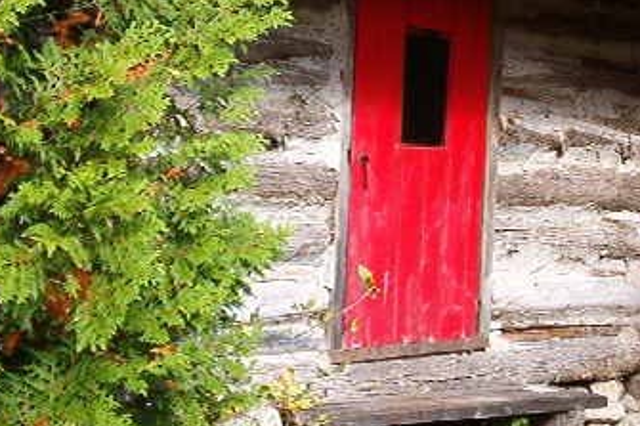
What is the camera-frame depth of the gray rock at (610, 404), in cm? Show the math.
Edges: (605, 381), (605, 424)
Actual size across the view ~ 25.2 cm
Size in pixels = 424 - 381 = 43 px
Focal length ~ 1110 px
Distance = focal length * actual size / size in pixels = 1110 * 25.2 / 43 = 650.5 cm
